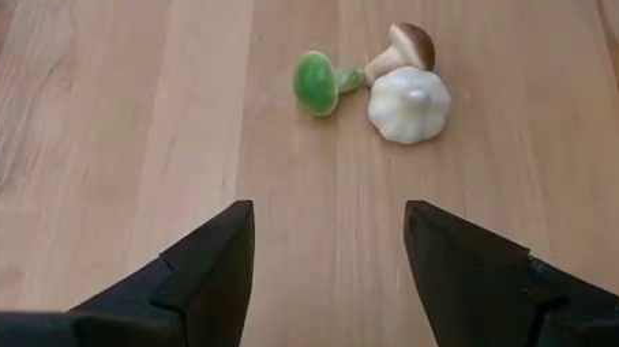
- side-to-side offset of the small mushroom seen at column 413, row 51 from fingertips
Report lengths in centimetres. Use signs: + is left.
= -4.6
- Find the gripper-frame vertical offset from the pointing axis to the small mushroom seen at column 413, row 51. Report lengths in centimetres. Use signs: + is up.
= 2.9
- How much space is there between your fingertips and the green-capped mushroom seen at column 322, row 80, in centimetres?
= 10.7
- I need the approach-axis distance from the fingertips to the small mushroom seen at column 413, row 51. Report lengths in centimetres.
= 11.2
